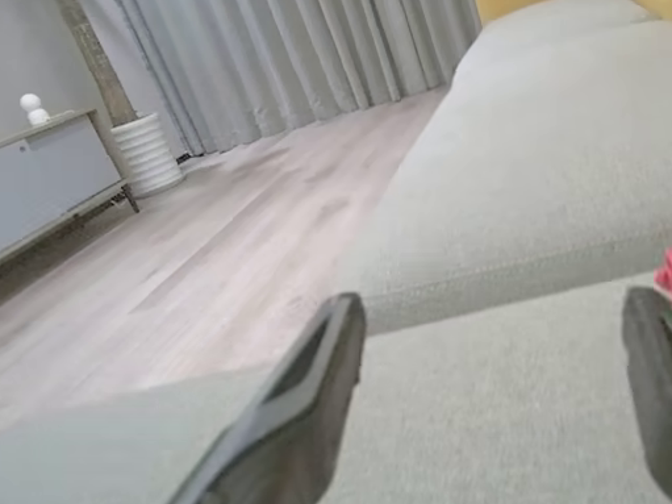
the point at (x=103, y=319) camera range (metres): 1.979
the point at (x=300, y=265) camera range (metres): 1.793
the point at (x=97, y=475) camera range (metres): 0.407
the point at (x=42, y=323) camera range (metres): 2.177
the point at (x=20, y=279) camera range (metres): 2.857
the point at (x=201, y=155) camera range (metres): 4.320
